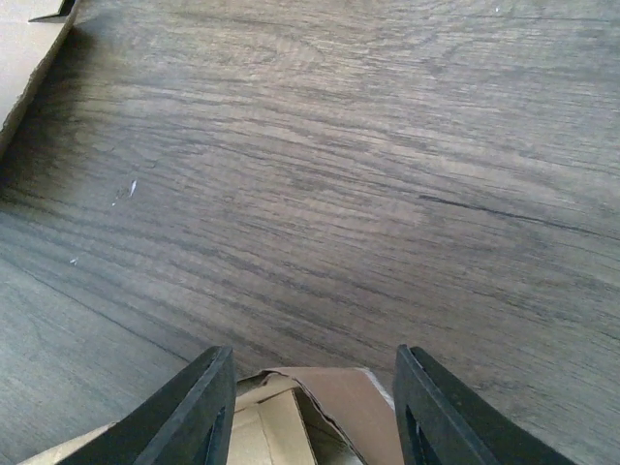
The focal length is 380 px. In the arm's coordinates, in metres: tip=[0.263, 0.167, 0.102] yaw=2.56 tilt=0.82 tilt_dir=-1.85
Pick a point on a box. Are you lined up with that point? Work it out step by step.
Box: pixel (35, 26)
Where the gripper would land if lowered vertically: (374, 367)
Gap right in the image ≈ -0.303 m
Gap up in the image ≈ 0.301 m
Image right, in the arm's axes = (cos(yaw), sin(yaw)) = (cos(2.56), sin(2.56)) = (-0.836, 0.549)
Image up, in the arm's axes = (-sin(yaw), cos(yaw)) = (-0.549, -0.836)
Move = gap right × image right + gap up × image up = -0.303 × (-0.836, 0.549) + 0.301 × (-0.549, -0.836) = (0.088, -0.418) m
Goal = tip + move = (0.263, 0.167) + (0.088, -0.418) = (0.351, -0.251) m
Distance to move = √(0.088² + (-0.418)²) = 0.427 m
Lined up (within 0.02 m)? 0.427 ≥ 0.02, so no
